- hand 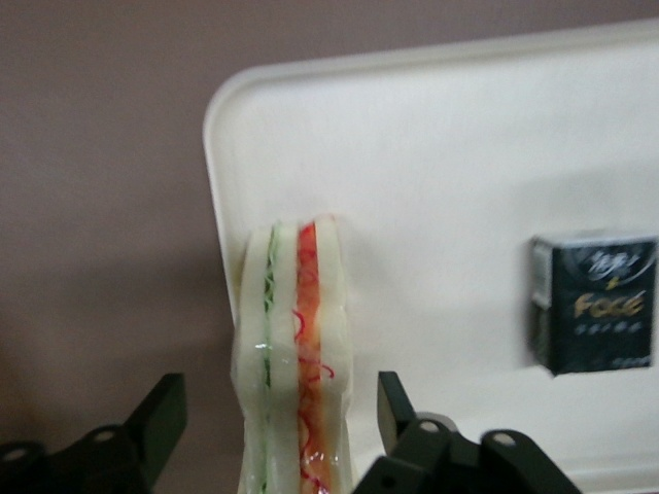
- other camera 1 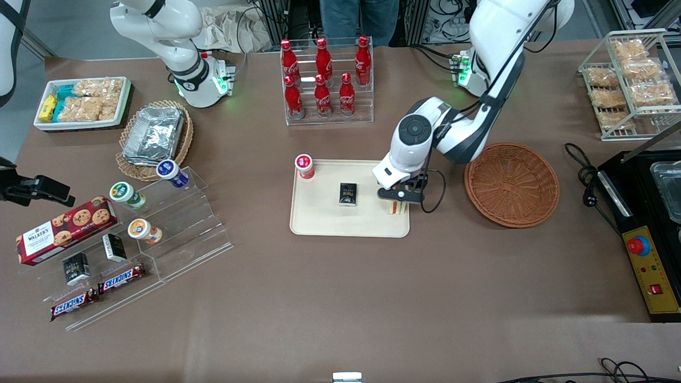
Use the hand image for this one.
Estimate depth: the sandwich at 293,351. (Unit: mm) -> The depth is 158 mm.
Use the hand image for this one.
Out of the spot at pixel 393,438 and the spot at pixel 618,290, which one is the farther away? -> My answer is the spot at pixel 618,290.
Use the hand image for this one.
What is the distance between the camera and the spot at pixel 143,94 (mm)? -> It's 213 mm away.
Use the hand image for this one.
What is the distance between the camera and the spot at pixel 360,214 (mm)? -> About 222 mm.
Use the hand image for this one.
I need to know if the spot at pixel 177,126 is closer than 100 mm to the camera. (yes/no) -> no
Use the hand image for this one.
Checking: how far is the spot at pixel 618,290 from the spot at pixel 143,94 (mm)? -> Best guess: 269 mm.
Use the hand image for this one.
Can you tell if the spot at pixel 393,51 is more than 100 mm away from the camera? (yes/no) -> yes
